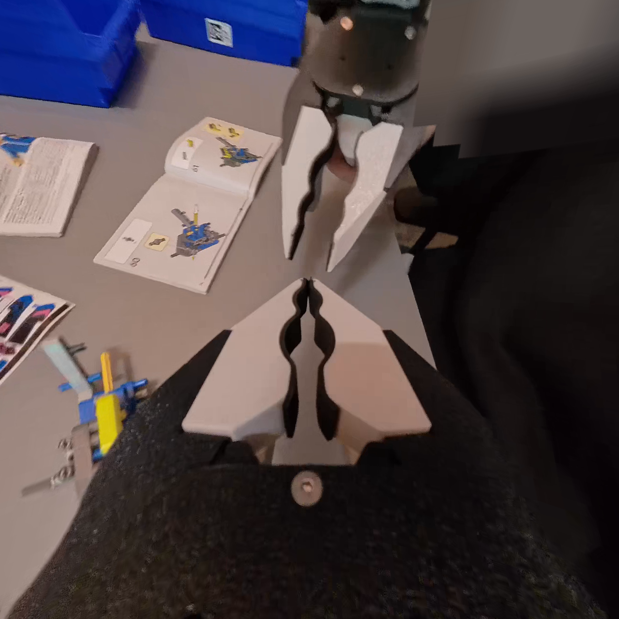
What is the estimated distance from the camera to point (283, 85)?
438 mm

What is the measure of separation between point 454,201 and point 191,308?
1.077ft

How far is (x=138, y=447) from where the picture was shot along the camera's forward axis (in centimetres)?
6.0

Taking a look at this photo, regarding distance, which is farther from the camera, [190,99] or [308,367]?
[190,99]

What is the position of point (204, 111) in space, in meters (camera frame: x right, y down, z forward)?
(-0.149, -0.279, 0.367)

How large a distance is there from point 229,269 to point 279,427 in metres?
0.212

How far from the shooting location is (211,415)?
6.7 centimetres

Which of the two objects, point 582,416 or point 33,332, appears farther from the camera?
point 33,332

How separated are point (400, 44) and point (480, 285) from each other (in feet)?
0.594

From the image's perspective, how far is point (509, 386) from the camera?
202 mm

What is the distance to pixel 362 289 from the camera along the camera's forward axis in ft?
0.895

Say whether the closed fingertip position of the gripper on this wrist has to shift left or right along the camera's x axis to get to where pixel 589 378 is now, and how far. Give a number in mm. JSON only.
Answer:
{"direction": "right", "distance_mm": 179}

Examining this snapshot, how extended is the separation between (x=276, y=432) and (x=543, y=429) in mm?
219

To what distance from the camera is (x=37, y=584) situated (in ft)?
0.148

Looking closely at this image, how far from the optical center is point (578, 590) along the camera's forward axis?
17.5 cm

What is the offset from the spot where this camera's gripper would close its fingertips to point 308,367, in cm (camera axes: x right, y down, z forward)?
(-0.1, 6.5, 7.3)

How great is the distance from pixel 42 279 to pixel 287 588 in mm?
297

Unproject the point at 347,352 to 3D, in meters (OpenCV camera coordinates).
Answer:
(0.013, 0.015, 0.088)

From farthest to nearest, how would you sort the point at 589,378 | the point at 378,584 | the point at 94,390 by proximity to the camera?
the point at 94,390, the point at 589,378, the point at 378,584

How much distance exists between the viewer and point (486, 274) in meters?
0.221

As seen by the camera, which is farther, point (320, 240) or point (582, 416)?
point (320, 240)

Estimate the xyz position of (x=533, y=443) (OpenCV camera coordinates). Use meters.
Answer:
(0.164, 0.098, 0.190)

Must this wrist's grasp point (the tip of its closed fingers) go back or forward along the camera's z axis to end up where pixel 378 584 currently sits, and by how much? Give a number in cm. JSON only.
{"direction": "back", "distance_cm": 11.3}

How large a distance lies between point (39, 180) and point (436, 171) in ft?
1.387

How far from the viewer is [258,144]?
1.135 feet

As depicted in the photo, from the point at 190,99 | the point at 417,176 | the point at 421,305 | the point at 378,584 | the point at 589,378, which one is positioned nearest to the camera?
the point at 378,584

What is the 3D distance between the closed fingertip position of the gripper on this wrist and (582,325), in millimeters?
180
